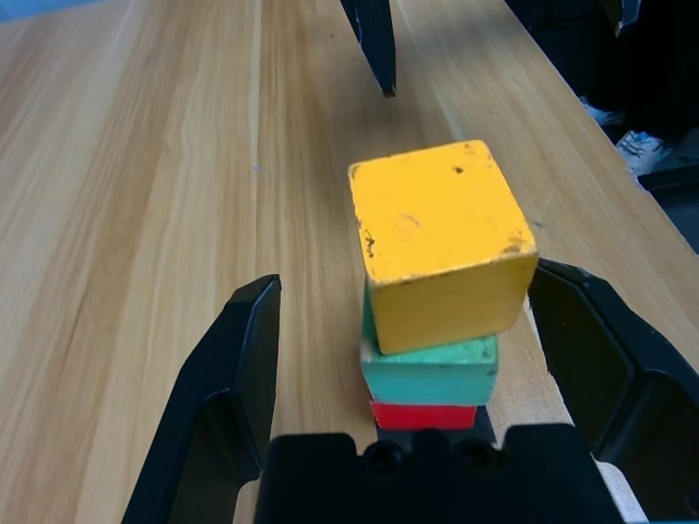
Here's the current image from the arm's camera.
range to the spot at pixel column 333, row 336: 0.22 m
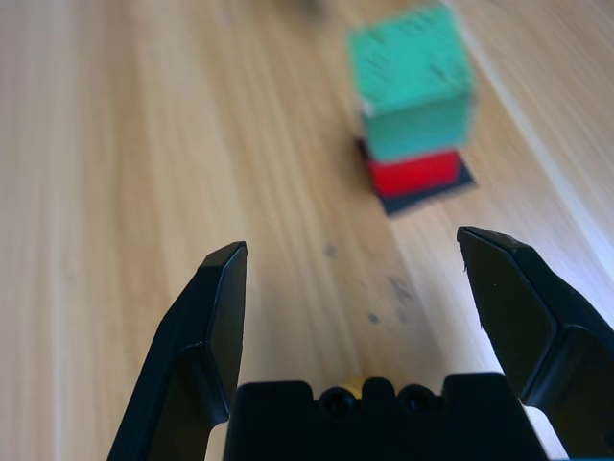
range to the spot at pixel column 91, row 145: 0.28 m
